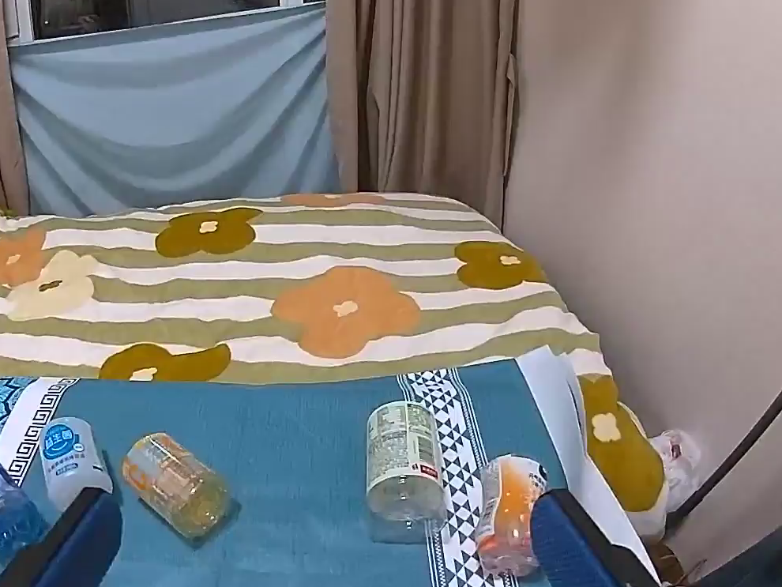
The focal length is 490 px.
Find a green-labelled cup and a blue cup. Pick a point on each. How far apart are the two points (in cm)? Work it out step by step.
Green-labelled cup: pixel (402, 468), depth ≈ 36.0 cm
Blue cup: pixel (2, 504), depth ≈ 32.9 cm
Difference across the image ≈ 33.1 cm
Depth difference = 36.0 - 32.9 = 3.1 cm
Distance = √(difference across the image² + depth difference²) = √(33.1² + 3.1²) = 33.2 cm
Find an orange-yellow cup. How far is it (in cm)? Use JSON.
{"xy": [175, 485], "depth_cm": 35.6}
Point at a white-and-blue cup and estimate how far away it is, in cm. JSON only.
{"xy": [73, 461], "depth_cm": 36.7}
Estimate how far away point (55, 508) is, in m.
0.365
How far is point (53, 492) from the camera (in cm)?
35.6
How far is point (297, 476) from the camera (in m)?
0.430
